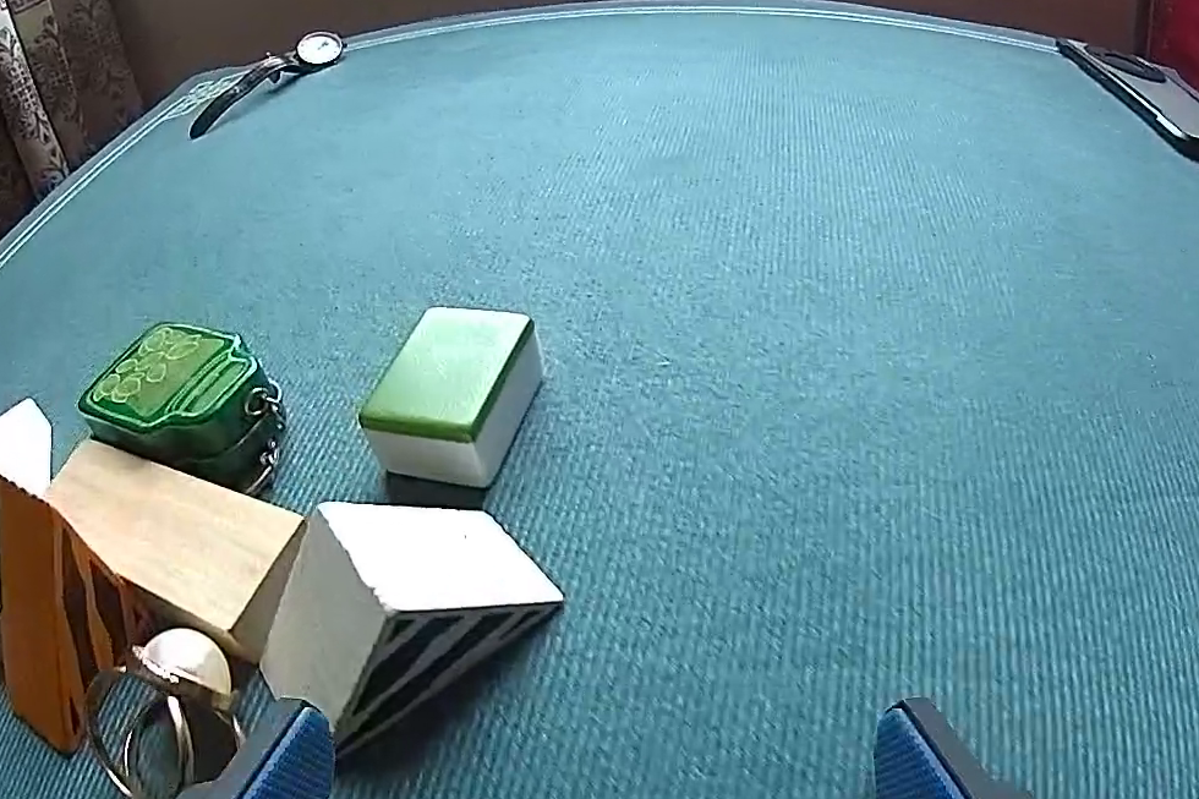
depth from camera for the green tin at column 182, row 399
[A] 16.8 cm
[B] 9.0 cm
A
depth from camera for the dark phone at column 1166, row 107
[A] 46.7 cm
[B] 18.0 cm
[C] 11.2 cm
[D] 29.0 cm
D
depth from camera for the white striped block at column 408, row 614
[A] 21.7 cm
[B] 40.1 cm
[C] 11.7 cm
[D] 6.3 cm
C
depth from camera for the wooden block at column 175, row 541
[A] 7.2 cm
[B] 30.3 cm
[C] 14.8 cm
C
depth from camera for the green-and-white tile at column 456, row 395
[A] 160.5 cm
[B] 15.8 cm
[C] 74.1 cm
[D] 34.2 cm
B
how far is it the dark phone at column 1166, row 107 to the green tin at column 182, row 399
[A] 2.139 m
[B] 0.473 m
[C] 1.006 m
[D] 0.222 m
B
